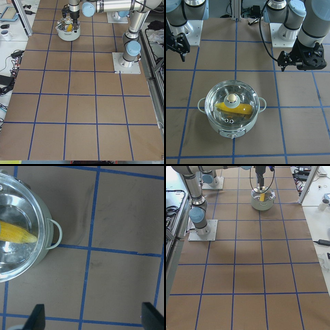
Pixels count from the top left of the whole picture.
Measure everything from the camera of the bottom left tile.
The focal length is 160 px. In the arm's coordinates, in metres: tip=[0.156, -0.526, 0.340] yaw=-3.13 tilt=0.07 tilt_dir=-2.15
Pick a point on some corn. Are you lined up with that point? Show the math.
Corn: pixel (21, 232)
Spot straight below the gripper: (80, 262)
Gap right in the picture ≈ -0.149 m
Gap up in the picture ≈ 0.090 m
Picture right, in the arm's axes = (cos(yaw), sin(yaw)) = (cos(-3.13), sin(-3.13)) = (-1.000, -0.012)
Picture up, in the arm's axes = (-sin(yaw), cos(yaw)) = (0.012, -1.000)
Move = gap right × picture right + gap up × picture up = -0.149 × (-1.000, -0.012) + 0.090 × (0.012, -1.000) = (0.150, -0.088) m
New position = tip + move = (0.156, -0.526) + (0.150, -0.088) = (0.306, -0.614) m
Distance to move = √(0.150² + (-0.088)²) = 0.174 m
Lined up (within 0.02 m)? 0.174 ≥ 0.02, so no
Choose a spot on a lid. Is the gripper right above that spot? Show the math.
Lid: pixel (7, 258)
Spot straight below the gripper: (80, 262)
Gap right in the picture ≈ -0.192 m
Gap up in the picture ≈ 0.024 m
Picture right, in the arm's axes = (cos(yaw), sin(yaw)) = (cos(-3.13), sin(-3.13)) = (-1.000, -0.012)
Picture up, in the arm's axes = (-sin(yaw), cos(yaw)) = (0.012, -1.000)
Move = gap right × picture right + gap up × picture up = -0.192 × (-1.000, -0.012) + 0.024 × (0.012, -1.000) = (0.192, -0.022) m
New position = tip + move = (0.156, -0.526) + (0.192, -0.022) = (0.348, -0.548) m
Distance to move = √(0.192² + (-0.022)²) = 0.193 m
Lined up (within 0.02 m)? 0.193 ≥ 0.02, so no
